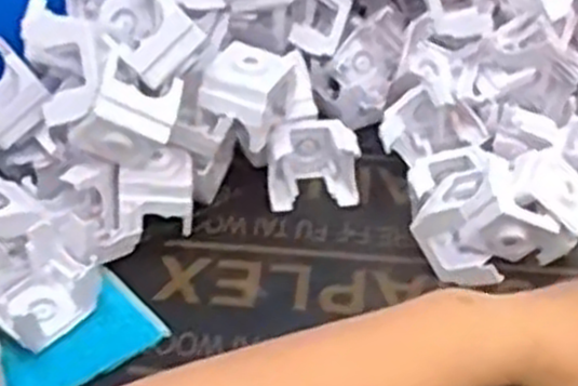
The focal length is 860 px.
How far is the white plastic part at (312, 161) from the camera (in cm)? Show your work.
Endpoints: (291, 121), (290, 210)
True size ≈ 5.7 cm
Size in the image = √((291 − 290)² + (210 − 121)²) = 89 px
Depth = focal length × true size / size in the image = 860 × 5.7 / 89 = 55.1 cm
